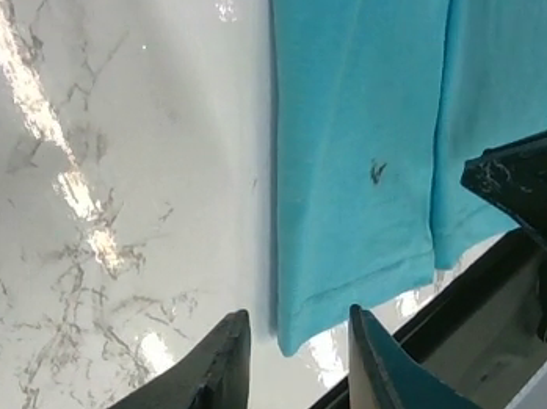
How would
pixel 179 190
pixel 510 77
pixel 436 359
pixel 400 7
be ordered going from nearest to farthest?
pixel 179 190 < pixel 400 7 < pixel 510 77 < pixel 436 359

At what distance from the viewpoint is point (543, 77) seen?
13.28 inches

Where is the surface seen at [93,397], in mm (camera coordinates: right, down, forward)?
(-63, 67, 213)

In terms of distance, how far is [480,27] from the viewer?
0.286 meters

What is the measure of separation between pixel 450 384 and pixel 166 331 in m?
0.221

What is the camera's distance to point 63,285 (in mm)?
195

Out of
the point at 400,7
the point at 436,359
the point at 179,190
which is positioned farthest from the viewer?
the point at 436,359

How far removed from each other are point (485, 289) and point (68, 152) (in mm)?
285

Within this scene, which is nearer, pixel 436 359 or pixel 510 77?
pixel 510 77

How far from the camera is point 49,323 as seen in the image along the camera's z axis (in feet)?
0.639

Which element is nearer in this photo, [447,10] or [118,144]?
[118,144]

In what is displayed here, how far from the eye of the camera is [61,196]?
0.612ft

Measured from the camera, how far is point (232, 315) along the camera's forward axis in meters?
0.139

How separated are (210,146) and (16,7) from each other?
0.074 metres

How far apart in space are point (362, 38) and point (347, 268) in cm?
9.9

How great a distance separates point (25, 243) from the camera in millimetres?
183

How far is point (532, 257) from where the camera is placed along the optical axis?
1.314 ft

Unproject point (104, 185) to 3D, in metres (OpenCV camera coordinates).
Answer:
(-0.052, -0.006, 0.194)

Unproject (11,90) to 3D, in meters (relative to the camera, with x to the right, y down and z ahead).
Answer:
(-0.070, -0.030, 0.170)

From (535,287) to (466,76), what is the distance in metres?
0.193

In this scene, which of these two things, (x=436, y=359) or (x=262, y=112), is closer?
(x=262, y=112)

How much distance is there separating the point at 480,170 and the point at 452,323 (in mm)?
126

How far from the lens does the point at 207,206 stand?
221mm
